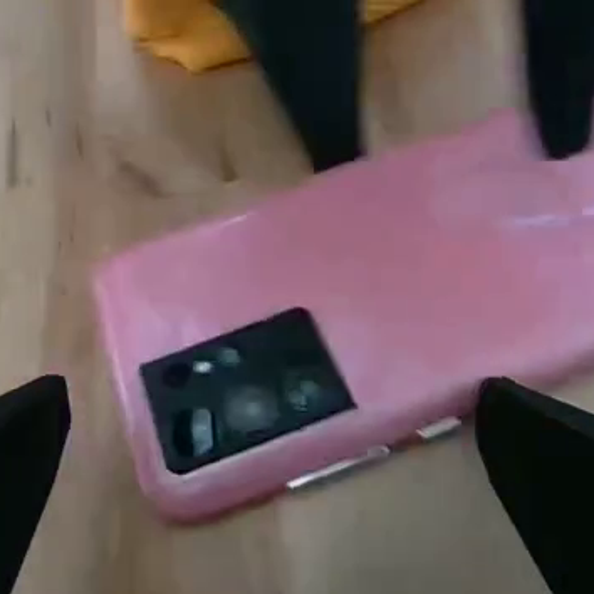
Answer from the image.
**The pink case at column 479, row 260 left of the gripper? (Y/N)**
N

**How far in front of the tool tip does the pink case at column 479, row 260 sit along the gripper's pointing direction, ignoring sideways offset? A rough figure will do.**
3 cm

